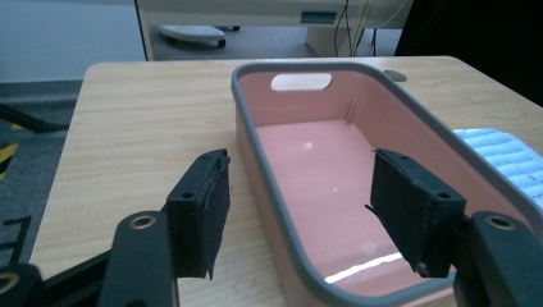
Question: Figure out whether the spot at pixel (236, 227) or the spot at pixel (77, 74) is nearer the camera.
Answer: spot at pixel (236, 227)

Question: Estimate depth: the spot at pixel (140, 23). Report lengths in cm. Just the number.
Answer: 122.8

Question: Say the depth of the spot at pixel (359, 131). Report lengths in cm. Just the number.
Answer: 39.1

